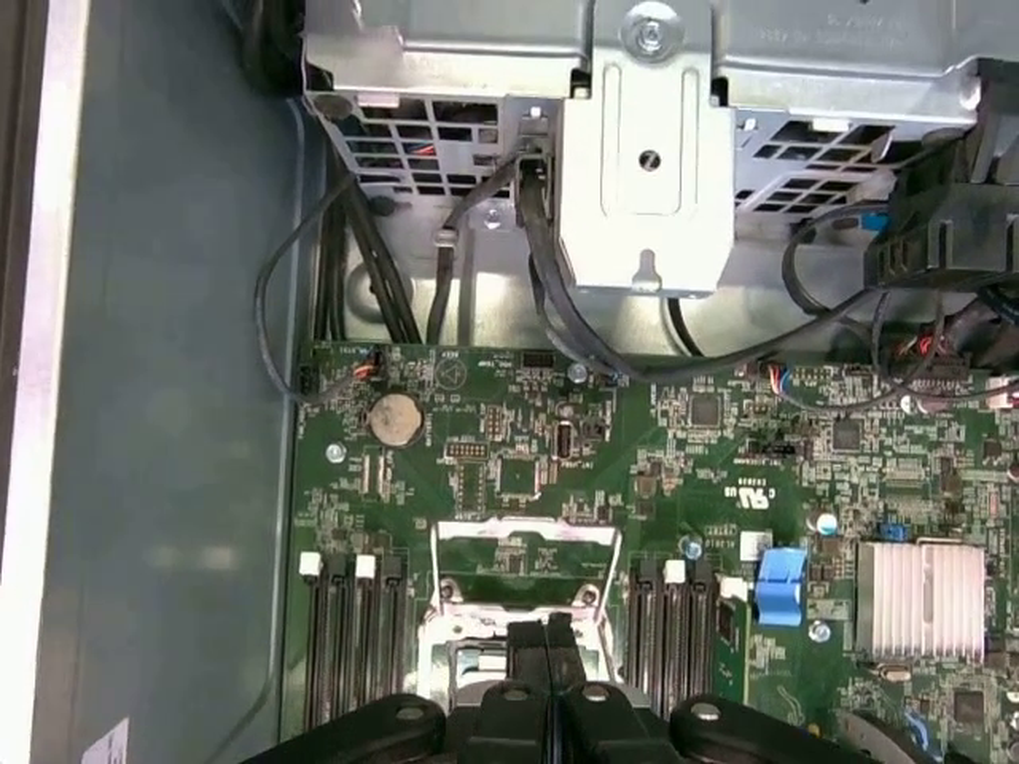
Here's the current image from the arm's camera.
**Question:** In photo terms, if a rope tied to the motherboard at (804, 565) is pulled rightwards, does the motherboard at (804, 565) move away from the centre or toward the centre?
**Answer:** Away from the centre

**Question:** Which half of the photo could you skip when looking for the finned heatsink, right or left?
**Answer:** Left

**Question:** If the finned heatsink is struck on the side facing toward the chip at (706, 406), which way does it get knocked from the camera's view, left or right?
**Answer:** Right

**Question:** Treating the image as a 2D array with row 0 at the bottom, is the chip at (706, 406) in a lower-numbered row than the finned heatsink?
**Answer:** No

